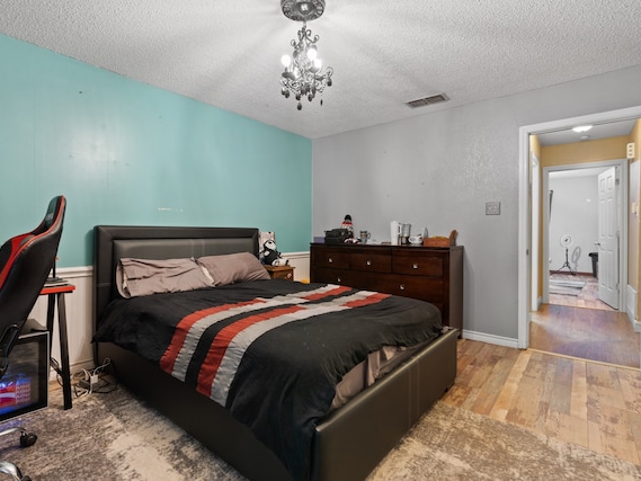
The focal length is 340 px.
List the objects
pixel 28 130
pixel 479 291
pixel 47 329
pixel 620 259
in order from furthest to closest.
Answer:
pixel 620 259
pixel 479 291
pixel 28 130
pixel 47 329

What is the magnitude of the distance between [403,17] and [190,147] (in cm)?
225

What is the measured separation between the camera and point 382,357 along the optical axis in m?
1.73

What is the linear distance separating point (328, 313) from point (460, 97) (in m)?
2.74

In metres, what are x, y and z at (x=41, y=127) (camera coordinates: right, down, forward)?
(-2.08, -0.84, 2.47)

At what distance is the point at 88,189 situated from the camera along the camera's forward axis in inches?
107

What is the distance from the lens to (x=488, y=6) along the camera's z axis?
209 cm

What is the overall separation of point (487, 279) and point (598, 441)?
1823 mm

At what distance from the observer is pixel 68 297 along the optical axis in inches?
102

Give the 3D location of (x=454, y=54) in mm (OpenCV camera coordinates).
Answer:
(1022, -1422, 2641)

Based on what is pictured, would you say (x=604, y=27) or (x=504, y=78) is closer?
(x=604, y=27)

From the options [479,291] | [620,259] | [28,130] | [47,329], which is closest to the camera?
[47,329]

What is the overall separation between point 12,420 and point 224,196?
8.08ft

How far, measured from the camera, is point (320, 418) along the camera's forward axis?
50.4 inches

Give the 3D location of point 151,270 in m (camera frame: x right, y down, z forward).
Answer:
(-1.38, 0.25, 2.74)

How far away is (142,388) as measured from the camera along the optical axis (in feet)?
7.18

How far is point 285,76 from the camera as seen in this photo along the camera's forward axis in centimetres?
207

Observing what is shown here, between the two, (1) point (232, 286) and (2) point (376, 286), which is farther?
(2) point (376, 286)

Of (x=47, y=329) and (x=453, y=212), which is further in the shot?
(x=453, y=212)

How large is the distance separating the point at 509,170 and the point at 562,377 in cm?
189

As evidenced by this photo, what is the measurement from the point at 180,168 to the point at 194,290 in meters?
1.28

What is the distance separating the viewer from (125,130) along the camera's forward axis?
2918 millimetres

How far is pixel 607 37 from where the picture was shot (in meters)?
2.42
